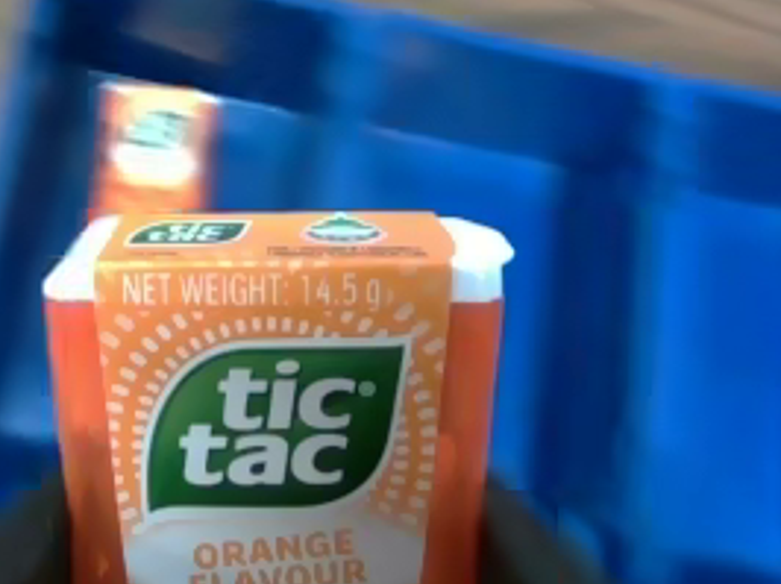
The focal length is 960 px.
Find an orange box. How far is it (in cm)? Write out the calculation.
Location: (271, 338)
Opposite edges: (63, 457), (485, 457)
Apparent size = 485 - 63 = 422 px
Physical size ≈ 3.4 cm
Depth = focal length * physical size / apparent size = 960 * 3.4 / 422 = 7.7 cm
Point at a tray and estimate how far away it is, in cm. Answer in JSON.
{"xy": [741, 435], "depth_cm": 33.8}
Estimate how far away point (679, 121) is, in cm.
29.2
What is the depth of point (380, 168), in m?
0.35
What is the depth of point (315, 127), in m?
0.35
